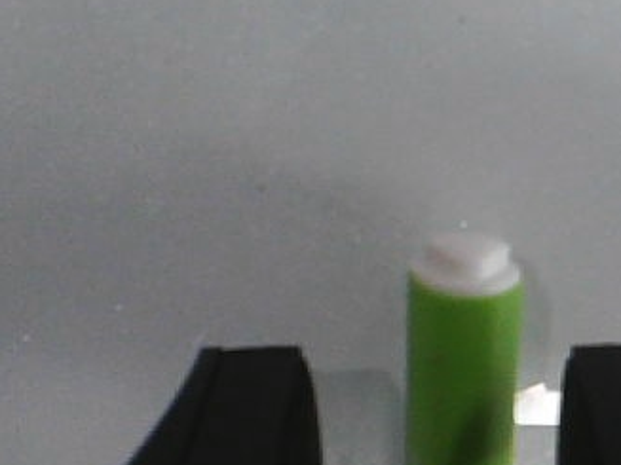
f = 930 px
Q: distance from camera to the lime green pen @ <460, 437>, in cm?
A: 12.6
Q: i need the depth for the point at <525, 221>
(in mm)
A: 135
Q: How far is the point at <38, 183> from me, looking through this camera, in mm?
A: 142
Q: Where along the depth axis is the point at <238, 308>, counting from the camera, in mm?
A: 144
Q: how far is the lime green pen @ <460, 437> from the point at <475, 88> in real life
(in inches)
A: 1.9
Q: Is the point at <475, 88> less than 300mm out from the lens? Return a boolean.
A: True
